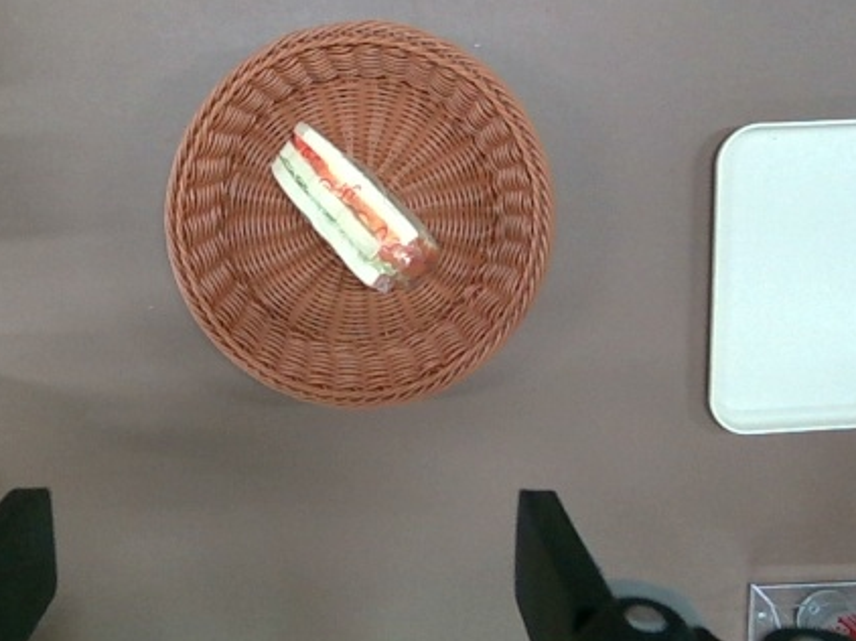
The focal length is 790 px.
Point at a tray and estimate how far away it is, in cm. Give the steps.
Position in the image: (852, 319)
Edge pixels: (851, 120), (851, 426)
Size in the image = 426 − 120 = 306 px
Actual size ≈ 25.4 cm
Depth = focal length × actual size ÷ size in the image = 790 × 25.4 ÷ 306 = 65.6 cm
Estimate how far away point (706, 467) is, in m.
0.663
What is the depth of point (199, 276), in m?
0.572
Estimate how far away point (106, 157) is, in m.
0.613
